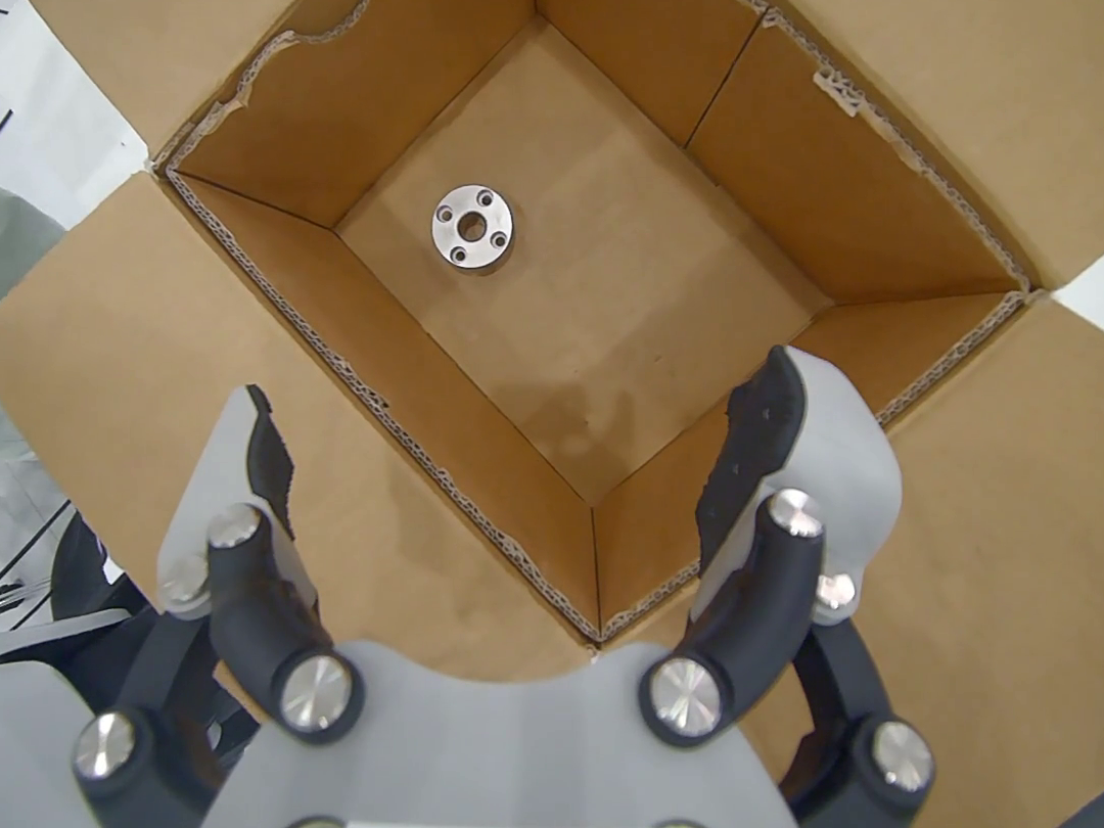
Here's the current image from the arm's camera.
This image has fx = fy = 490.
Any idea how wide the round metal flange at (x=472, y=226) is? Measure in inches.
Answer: Close to 2 in.
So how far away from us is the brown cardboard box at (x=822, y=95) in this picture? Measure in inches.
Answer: The depth is 7 in.
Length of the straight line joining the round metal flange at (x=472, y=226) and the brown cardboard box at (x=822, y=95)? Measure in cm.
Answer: 22 cm
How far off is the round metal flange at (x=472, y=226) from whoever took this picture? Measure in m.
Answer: I'd estimate 0.34 m.
